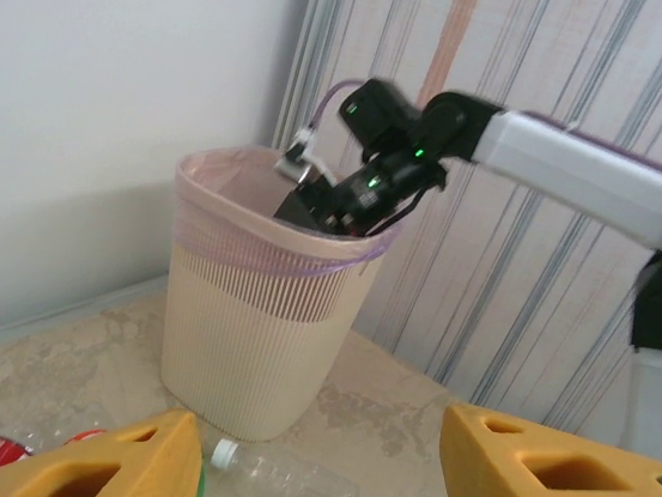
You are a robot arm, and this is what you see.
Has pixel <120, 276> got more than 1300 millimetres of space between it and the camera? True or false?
False
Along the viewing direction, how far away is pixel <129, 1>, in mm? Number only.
634
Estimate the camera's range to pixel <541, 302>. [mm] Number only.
769
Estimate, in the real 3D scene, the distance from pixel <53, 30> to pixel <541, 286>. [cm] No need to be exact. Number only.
79
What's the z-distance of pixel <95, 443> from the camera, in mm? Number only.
75
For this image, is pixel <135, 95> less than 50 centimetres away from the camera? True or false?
False
